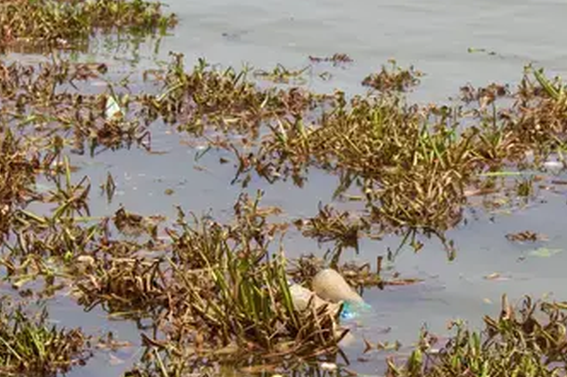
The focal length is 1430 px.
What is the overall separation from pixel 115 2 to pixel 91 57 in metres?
1.32

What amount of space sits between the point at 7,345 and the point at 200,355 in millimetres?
875

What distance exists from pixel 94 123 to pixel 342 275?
3248 millimetres

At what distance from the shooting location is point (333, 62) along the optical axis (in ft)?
40.5

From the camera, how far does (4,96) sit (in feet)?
35.7

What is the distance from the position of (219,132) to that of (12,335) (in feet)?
12.8

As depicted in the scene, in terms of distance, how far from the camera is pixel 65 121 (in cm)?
1021

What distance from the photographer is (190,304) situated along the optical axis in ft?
22.1

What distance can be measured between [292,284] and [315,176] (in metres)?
2.08

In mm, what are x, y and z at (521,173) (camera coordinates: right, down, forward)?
(1559, -101, 9375)

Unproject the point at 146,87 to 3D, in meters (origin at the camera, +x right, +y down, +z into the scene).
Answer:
(-1.09, -0.79, 11.43)

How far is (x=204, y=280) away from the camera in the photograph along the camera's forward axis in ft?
23.1

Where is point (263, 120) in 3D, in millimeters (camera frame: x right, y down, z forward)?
(-143, -496, 10515)

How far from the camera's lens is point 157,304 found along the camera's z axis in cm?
715

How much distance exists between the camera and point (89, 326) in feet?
23.0

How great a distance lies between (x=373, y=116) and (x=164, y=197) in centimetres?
156

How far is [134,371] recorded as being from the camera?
6264mm

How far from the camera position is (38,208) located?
338 inches
